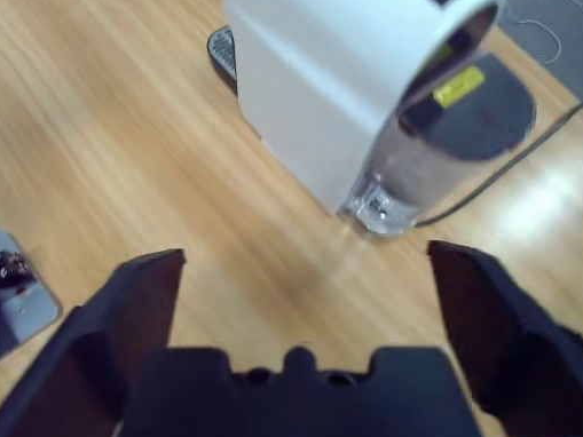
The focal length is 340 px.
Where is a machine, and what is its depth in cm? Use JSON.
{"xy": [339, 80], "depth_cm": 24.3}
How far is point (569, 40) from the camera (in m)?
1.673
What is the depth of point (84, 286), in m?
0.326
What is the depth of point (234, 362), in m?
0.323
